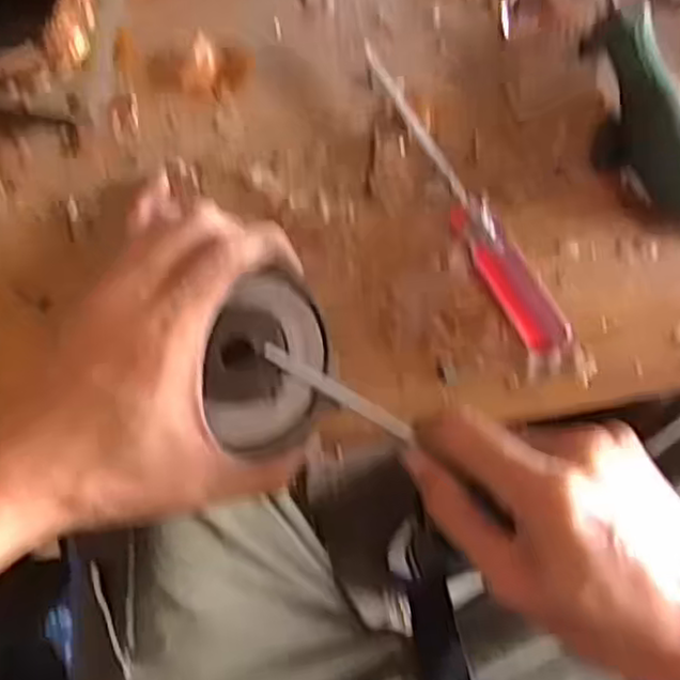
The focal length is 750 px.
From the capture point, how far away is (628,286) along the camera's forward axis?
0.376 m

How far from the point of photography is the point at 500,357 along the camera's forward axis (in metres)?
0.362

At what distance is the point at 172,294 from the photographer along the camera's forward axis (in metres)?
0.292

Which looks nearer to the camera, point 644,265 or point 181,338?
point 181,338

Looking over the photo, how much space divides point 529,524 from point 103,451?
16.3cm

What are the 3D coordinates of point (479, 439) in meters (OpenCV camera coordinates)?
(0.054, 0.038, 0.298)

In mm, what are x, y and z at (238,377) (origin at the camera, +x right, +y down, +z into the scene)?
(-43, 15, 317)

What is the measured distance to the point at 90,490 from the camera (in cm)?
28.9

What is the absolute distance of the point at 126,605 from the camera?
1.587 ft

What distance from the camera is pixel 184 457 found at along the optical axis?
299 mm

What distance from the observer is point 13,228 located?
1.137 feet

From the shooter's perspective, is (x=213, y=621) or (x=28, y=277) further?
(x=213, y=621)

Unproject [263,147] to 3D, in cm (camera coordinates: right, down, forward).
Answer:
(-3.8, -9.5, 36.1)

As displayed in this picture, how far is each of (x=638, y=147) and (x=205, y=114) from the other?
21.4 centimetres

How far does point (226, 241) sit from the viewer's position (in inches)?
11.78

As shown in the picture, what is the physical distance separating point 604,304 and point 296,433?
0.552 ft

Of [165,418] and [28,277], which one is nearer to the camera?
[165,418]

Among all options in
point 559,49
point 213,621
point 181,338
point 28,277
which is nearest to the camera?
point 181,338

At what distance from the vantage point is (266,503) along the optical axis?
530mm

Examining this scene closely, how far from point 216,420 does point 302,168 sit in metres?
0.130

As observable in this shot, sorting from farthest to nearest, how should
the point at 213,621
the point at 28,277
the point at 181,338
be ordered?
the point at 213,621
the point at 28,277
the point at 181,338

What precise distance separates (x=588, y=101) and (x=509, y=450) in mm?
197

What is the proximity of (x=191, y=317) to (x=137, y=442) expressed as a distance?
0.171 feet
